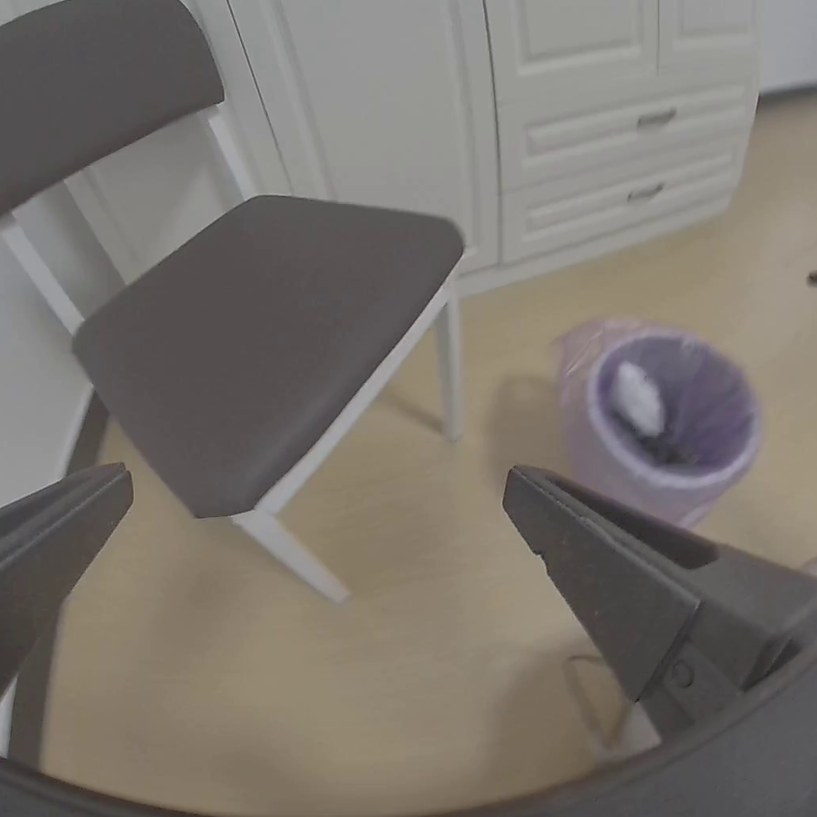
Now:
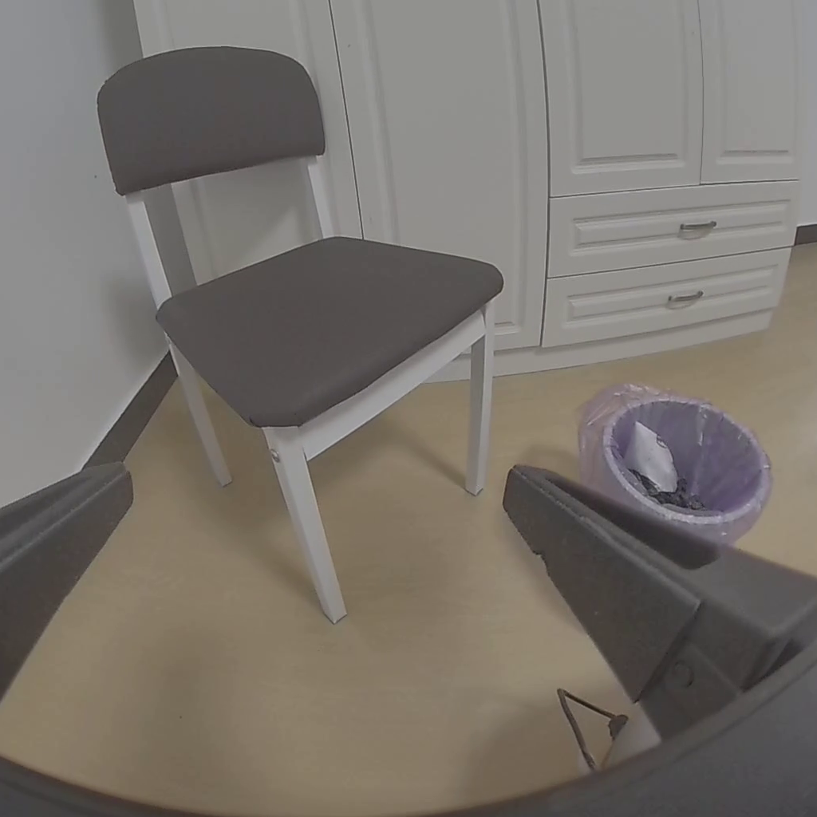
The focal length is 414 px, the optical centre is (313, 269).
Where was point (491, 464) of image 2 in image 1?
[467, 405]
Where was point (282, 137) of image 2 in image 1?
[171, 102]
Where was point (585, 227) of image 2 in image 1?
[536, 133]
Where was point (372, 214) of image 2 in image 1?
[294, 152]
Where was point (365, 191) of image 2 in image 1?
[281, 127]
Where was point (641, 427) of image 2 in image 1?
[624, 368]
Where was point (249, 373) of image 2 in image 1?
[180, 444]
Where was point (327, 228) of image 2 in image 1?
[246, 184]
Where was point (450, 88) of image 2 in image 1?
out of view
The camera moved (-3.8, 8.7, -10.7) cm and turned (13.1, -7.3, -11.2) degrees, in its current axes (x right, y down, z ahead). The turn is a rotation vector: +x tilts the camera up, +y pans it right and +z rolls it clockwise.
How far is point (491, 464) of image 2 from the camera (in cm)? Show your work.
Same point in image 1: (467, 405)
Lens distortion: too large to triangulate
Estimated depth ≈ 72.2 cm
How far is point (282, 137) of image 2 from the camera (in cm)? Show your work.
Same point in image 1: (171, 102)
Lens distortion: too large to triangulate
Estimated depth ≈ 70.0 cm
